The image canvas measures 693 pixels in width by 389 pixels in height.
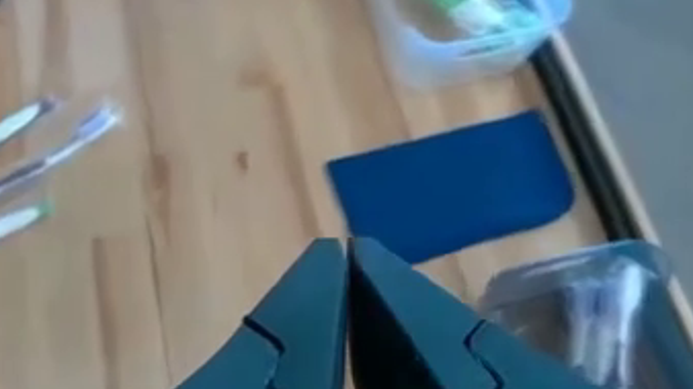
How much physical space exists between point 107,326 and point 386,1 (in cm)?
34.2

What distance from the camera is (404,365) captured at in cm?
7.7

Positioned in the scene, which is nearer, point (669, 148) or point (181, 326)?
point (181, 326)

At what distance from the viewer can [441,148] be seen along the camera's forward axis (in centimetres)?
57.2

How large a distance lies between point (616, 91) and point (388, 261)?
5.577 ft

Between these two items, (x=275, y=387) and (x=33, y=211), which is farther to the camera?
(x=33, y=211)

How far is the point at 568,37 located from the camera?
1694 millimetres

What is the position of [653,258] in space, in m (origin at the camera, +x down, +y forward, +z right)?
(0.043, 0.472, 0.206)

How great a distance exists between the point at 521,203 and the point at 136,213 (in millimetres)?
311

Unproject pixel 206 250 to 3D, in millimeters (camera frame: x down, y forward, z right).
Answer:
(43, 512, -109)

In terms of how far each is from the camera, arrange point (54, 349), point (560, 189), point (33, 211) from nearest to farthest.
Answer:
point (54, 349)
point (33, 211)
point (560, 189)

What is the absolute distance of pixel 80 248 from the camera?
1.634ft

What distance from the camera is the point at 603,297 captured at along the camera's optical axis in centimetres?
48.6

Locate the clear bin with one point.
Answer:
[595,310]

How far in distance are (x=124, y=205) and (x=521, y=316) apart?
12.45 inches

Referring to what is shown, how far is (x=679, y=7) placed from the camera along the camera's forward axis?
178.6 cm

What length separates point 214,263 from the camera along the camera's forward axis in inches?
20.04

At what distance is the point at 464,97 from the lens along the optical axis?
0.597m
